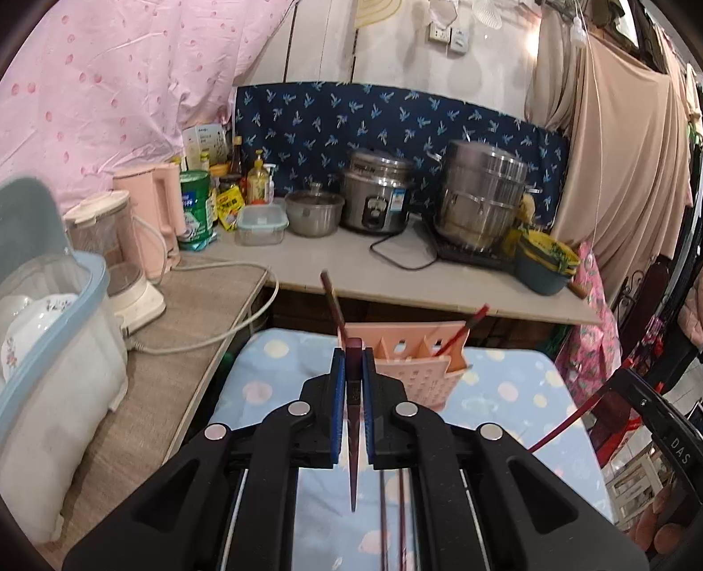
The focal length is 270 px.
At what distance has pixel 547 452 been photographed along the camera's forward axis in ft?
1.019

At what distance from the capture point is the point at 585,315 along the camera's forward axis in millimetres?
656

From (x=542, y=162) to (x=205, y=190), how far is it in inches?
48.46

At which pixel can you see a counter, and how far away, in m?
(353, 271), 0.682 m

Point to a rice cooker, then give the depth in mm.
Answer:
(375, 196), 793 mm

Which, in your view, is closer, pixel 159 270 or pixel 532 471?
pixel 532 471

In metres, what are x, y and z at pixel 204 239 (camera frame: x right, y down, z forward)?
(-0.409, -0.129, 0.679)

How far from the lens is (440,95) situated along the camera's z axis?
2.687ft

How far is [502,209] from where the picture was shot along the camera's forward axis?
688 millimetres

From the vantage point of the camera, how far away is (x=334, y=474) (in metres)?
0.300

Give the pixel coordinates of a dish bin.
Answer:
(59, 400)

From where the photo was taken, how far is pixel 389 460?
0.065 metres

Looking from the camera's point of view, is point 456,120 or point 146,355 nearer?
point 146,355

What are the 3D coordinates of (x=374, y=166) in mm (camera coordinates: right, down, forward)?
(68, -353, 761)

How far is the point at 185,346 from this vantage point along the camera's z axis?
365 mm

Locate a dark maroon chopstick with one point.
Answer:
(353, 423)

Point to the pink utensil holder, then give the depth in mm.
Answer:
(415, 365), 314 mm

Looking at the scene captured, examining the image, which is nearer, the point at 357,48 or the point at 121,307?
the point at 121,307

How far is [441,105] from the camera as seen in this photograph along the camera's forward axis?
0.839 metres

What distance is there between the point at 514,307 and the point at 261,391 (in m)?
0.632

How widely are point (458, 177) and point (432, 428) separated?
2.553ft

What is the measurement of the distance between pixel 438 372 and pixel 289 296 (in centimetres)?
50.2
